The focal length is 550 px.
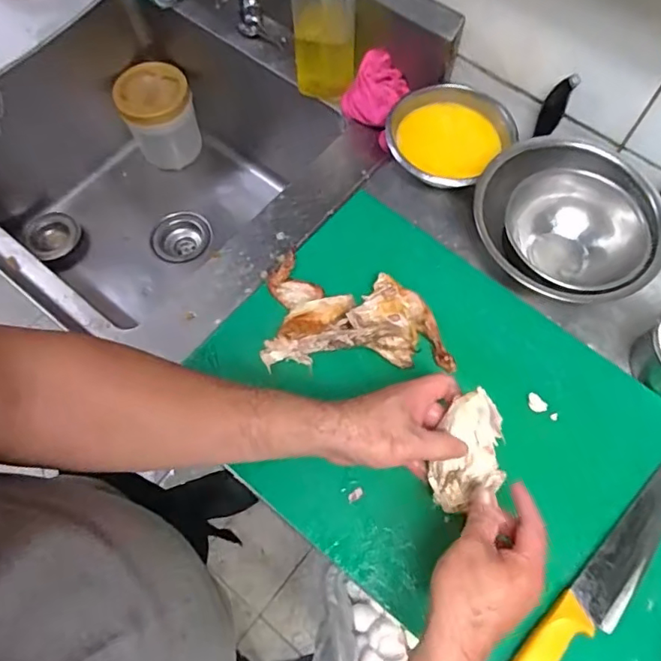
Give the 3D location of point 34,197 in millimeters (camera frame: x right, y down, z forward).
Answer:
(-586, -264, 1109)

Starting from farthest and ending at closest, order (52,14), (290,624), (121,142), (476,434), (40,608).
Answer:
(290,624) → (121,142) → (52,14) → (476,434) → (40,608)

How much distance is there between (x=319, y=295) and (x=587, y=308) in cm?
35.1

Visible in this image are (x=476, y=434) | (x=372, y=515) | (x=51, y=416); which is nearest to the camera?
(x=51, y=416)

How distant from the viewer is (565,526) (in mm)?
589

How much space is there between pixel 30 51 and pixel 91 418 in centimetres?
80.3

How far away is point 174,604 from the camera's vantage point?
0.347 meters

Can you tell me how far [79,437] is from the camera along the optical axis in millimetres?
396

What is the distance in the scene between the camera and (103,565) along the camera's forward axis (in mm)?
315

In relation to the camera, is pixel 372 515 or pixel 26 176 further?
pixel 26 176

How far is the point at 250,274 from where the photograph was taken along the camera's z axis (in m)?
0.743

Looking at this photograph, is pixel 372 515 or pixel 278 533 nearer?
pixel 372 515

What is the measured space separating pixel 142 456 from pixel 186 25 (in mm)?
866

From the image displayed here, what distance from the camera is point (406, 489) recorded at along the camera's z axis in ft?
1.926

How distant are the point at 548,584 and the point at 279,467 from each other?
306mm

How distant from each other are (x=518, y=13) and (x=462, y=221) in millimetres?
398

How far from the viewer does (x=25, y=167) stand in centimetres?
106.2

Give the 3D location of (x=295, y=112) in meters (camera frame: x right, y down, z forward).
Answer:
(-0.077, -0.480, 1.206)

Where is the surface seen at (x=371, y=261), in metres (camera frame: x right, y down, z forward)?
(0.054, -0.092, 0.724)

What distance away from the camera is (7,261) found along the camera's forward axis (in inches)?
29.81

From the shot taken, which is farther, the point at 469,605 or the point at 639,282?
the point at 639,282

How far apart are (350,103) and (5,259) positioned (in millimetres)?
543

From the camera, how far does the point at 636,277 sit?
0.632 m
